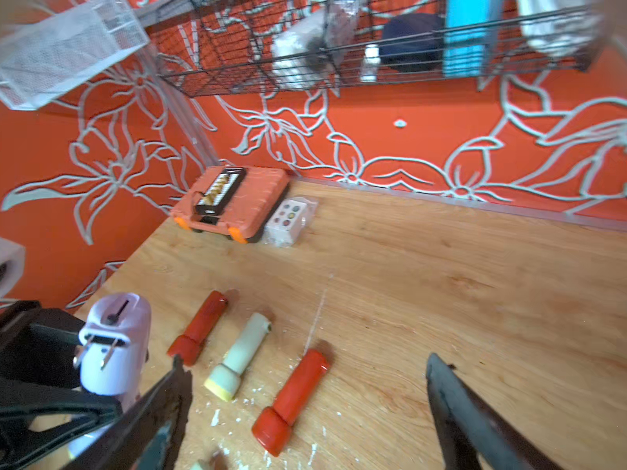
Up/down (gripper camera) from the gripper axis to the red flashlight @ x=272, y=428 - Down.
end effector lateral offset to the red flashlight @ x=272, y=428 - Left: 0.045 m.
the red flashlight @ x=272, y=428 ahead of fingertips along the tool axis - 0.125 m.
